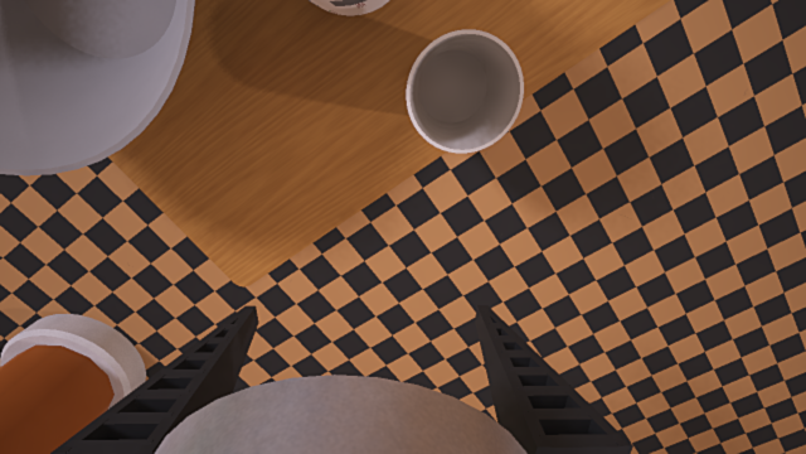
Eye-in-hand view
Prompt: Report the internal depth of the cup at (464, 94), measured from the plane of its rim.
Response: 5.0cm

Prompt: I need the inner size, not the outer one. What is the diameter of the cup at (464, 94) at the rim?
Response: 4.5cm

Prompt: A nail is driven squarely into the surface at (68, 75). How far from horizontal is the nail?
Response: 33°

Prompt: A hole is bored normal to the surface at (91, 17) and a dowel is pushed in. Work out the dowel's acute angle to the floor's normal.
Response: 0°

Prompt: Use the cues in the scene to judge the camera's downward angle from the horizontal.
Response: 67°

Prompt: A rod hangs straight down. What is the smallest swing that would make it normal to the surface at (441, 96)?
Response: 0°

